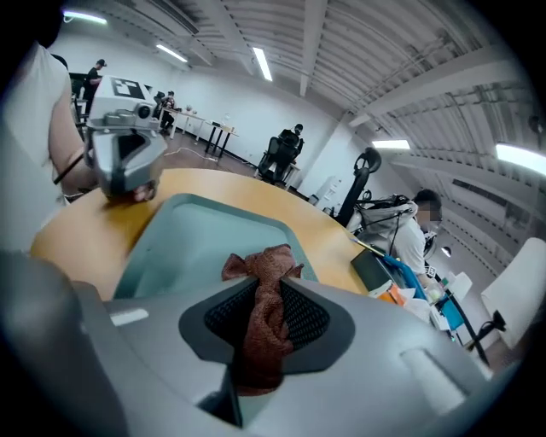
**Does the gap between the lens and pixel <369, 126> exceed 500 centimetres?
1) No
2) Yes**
1

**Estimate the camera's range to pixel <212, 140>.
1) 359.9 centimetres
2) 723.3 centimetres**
1

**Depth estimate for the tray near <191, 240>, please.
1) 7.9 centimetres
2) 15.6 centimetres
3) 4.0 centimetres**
2

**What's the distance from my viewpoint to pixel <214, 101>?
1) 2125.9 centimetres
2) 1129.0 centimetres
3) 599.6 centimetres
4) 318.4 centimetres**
4

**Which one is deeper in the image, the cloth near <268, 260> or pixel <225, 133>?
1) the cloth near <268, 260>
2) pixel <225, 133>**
2

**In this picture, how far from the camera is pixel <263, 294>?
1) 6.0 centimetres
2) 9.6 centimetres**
2

